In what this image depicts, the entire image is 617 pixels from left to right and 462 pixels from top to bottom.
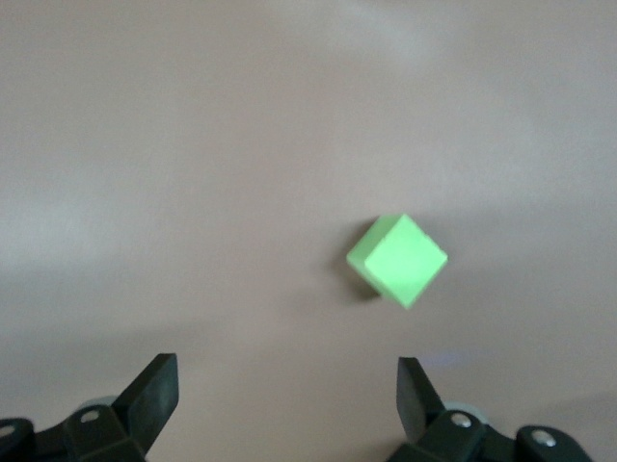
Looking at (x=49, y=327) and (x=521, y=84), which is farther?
(x=521, y=84)

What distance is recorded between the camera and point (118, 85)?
0.35 metres

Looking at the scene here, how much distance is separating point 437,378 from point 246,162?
31.0cm

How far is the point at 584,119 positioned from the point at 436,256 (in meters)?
0.27

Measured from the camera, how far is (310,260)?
38.6cm

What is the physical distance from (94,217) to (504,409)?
0.48 meters

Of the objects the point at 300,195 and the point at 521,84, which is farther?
the point at 521,84

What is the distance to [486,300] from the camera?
1.359ft

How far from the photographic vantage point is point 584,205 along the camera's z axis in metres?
0.43

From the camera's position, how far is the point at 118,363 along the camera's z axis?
361mm

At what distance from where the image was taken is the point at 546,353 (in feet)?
1.40

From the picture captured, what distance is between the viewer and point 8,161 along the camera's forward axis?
0.34m

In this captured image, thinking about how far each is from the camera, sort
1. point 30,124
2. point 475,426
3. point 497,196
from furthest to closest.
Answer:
point 497,196 → point 30,124 → point 475,426

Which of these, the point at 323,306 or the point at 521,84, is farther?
the point at 521,84

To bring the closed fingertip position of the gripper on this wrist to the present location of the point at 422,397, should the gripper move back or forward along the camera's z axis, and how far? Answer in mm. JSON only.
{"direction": "back", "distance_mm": 46}

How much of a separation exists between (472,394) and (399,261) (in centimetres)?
20.1

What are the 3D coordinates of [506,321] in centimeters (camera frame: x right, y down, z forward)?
(22.0, 9.8, 41.9)

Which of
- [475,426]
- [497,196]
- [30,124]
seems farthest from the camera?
[497,196]

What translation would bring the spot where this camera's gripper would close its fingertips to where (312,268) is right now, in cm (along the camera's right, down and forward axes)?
(1.2, -2.8, 22.2)

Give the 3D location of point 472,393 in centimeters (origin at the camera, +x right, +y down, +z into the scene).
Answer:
(18.0, 17.7, 41.5)

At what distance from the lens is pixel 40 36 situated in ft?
1.13

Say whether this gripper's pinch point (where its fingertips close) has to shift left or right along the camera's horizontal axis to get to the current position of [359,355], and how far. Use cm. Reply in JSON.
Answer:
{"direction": "right", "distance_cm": 6.1}

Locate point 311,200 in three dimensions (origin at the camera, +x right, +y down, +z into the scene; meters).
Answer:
(0.000, -0.036, 0.384)

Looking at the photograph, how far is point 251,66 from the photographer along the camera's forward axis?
0.37 metres

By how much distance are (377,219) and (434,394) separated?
281mm

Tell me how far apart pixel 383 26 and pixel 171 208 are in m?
0.29

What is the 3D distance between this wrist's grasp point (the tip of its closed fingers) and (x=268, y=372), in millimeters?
234
